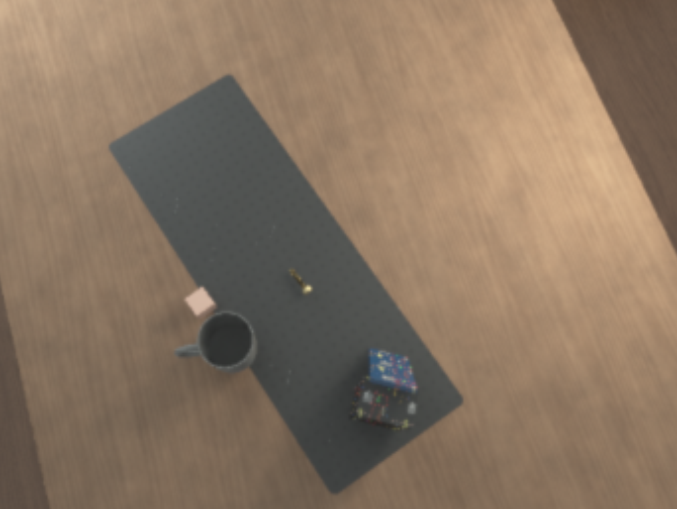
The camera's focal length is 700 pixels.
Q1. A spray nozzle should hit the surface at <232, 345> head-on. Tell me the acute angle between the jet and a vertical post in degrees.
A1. 0 deg.

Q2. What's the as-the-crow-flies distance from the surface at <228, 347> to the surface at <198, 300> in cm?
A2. 9 cm.

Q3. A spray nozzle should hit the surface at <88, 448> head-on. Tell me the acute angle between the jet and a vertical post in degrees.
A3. 0 deg.

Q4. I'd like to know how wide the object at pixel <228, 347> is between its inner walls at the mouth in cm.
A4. 8 cm.

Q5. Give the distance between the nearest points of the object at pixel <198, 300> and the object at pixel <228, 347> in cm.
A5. 3 cm.

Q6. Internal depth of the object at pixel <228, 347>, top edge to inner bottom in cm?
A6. 10 cm.

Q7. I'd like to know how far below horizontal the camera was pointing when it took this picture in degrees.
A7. 75 deg.

